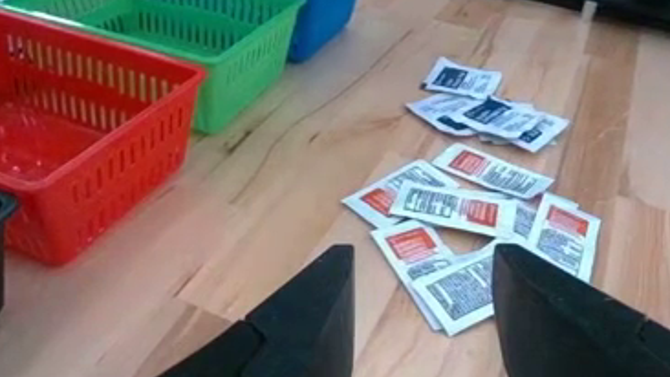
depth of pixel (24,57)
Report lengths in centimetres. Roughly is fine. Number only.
35
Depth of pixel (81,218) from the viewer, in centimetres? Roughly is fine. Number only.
26
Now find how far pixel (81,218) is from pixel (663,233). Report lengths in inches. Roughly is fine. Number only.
11
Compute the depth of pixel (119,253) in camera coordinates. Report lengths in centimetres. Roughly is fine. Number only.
28
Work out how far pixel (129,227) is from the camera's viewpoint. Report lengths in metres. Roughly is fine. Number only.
0.29
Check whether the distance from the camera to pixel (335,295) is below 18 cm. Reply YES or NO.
YES
